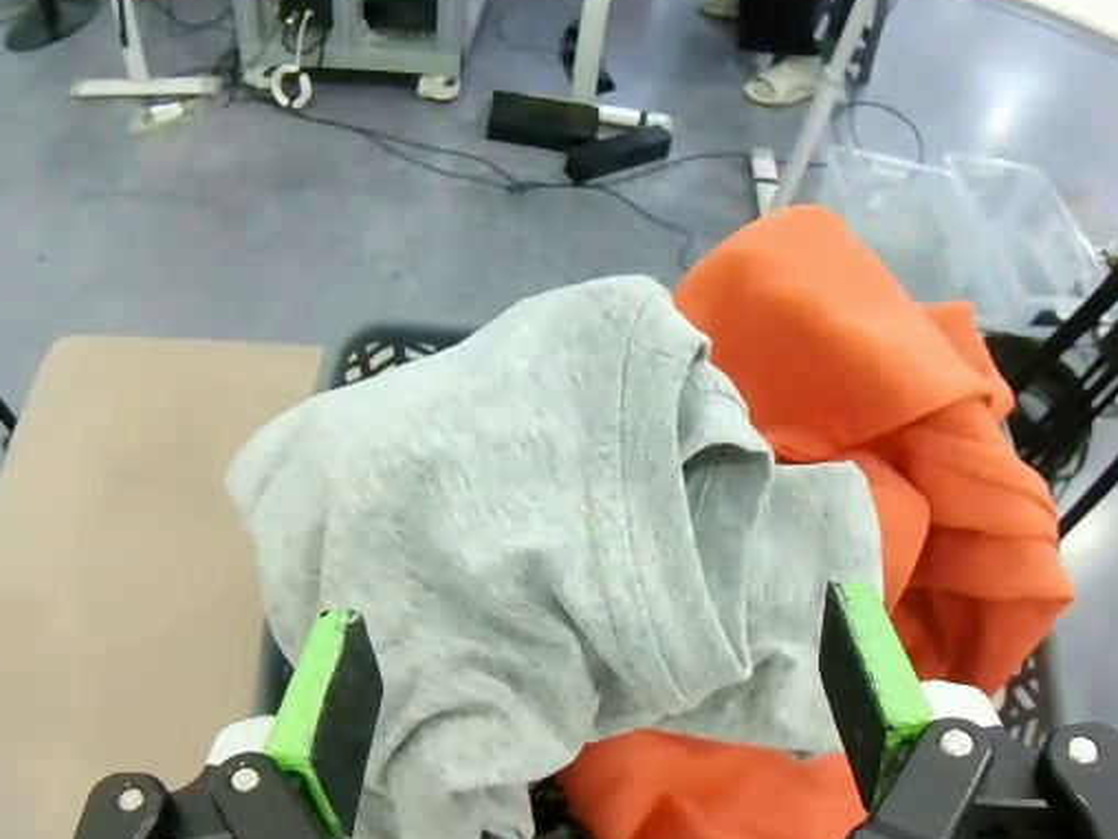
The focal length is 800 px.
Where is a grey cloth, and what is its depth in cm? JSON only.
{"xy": [553, 511], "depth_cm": 19.2}
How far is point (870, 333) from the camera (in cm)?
29.3
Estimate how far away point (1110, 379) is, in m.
0.978
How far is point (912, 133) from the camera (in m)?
2.302
